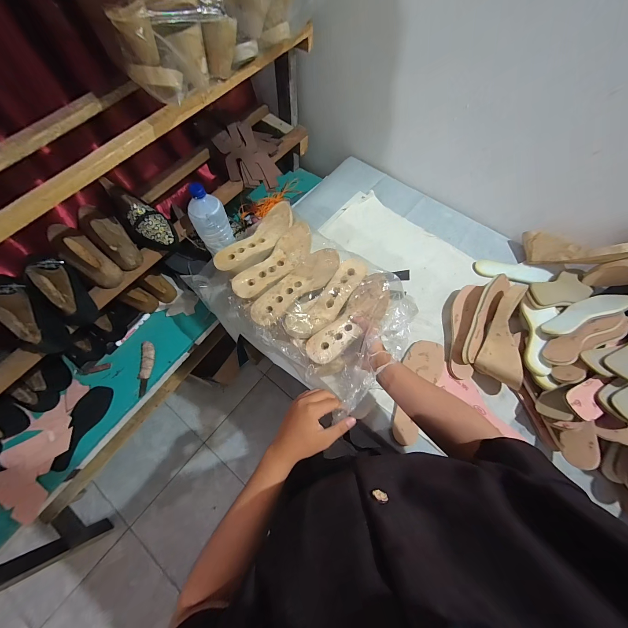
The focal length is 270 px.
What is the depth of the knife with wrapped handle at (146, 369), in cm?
73.8
